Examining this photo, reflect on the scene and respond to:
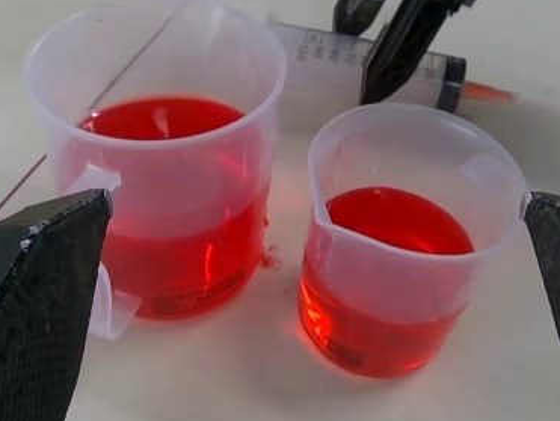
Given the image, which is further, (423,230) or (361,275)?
(423,230)

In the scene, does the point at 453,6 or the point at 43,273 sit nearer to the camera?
the point at 43,273

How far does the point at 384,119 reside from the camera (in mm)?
231

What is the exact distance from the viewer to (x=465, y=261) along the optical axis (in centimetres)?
18.9

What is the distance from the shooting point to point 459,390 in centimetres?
24.6

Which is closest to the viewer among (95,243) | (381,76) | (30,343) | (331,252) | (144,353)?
(30,343)

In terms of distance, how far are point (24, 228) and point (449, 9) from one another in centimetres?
26.3

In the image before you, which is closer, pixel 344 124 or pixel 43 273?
pixel 43 273

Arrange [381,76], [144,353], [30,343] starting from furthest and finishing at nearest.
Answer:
[381,76] → [144,353] → [30,343]

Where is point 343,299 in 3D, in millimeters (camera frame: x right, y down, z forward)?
(22, 31, 212)

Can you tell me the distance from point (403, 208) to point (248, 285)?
0.076m

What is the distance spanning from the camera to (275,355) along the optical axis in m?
0.248

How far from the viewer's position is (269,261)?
0.277m

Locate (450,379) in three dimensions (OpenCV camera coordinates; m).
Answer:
(0.069, 0.069, 0.249)

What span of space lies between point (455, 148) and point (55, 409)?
0.186m

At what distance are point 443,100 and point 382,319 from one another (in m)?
0.167

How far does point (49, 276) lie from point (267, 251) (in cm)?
21.0

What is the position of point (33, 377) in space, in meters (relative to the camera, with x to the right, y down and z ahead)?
(-0.029, 0.020, 0.070)

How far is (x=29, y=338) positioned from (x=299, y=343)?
0.192 metres

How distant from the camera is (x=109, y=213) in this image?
0.098 metres

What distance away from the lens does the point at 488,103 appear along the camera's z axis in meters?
0.361

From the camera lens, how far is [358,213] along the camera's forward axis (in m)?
0.249

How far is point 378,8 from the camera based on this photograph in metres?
0.321
